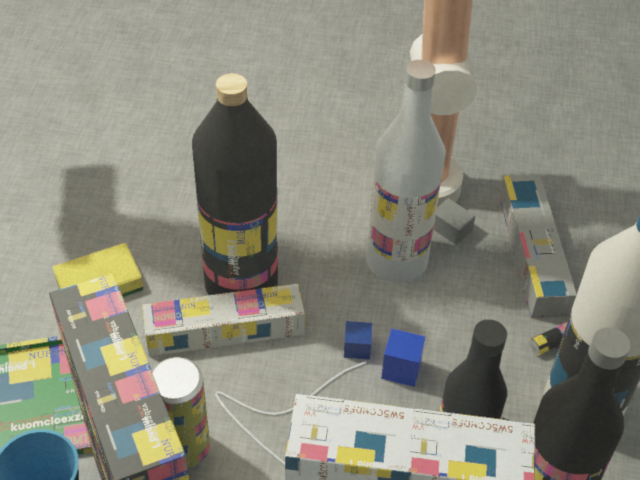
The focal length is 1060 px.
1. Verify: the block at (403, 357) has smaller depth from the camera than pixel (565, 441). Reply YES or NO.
NO.
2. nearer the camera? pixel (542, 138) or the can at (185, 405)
The can at (185, 405).
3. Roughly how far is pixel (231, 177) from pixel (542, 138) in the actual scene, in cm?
54.8 cm.
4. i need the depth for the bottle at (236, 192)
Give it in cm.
109.4 cm.
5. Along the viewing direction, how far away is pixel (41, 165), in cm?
139.3 cm.
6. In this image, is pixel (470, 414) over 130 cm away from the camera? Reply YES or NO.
NO.
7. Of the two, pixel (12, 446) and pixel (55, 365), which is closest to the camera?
Pixel (12, 446).
